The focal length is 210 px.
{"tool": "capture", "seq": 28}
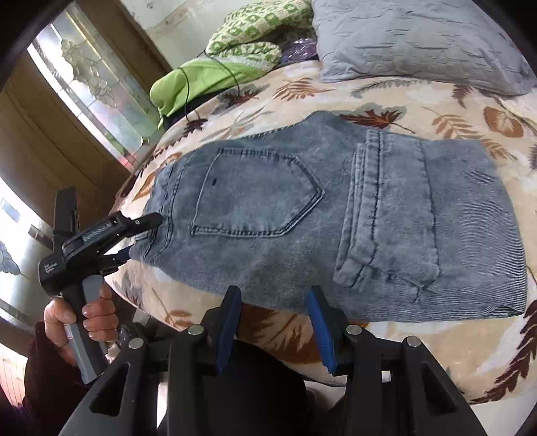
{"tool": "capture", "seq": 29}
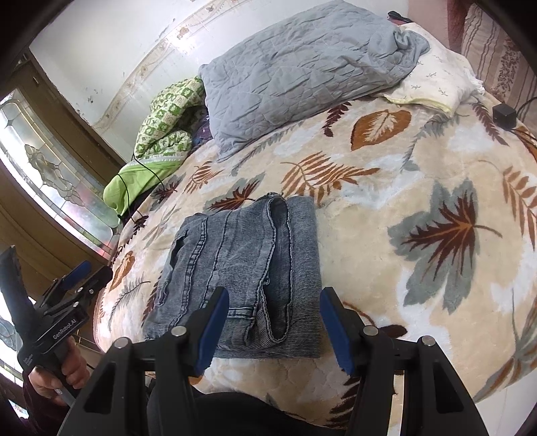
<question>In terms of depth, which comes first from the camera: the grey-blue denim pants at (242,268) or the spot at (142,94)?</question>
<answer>the grey-blue denim pants at (242,268)</answer>
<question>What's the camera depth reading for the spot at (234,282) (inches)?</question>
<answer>8.6 inches</answer>
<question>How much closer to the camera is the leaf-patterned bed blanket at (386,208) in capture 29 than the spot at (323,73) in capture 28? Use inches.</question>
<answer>7.0 inches</answer>
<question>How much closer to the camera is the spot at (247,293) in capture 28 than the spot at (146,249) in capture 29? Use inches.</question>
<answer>12.5 inches</answer>
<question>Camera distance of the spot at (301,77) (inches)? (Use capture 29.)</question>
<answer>14.5 inches</answer>
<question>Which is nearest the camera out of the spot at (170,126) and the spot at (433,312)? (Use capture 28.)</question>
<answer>the spot at (433,312)</answer>
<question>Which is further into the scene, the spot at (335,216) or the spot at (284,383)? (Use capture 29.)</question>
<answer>the spot at (335,216)</answer>
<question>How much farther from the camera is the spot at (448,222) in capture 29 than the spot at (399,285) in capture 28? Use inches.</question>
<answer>1.6 inches</answer>
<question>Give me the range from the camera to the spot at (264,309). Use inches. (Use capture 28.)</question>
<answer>7.3 inches</answer>
